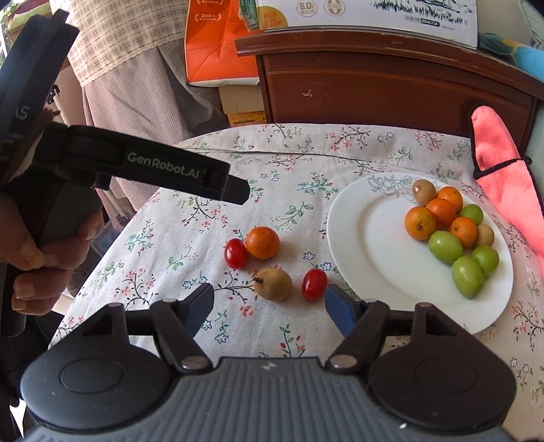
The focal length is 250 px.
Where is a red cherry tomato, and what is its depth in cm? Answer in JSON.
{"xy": [314, 283], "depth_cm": 19.0}
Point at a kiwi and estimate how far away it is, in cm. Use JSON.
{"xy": [424, 192], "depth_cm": 23.3}
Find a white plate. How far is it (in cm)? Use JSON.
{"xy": [384, 264], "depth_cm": 20.2}
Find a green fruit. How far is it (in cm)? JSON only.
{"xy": [469, 278], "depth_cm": 15.4}
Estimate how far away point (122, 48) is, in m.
0.359
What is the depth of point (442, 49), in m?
0.198
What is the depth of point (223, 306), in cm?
20.4
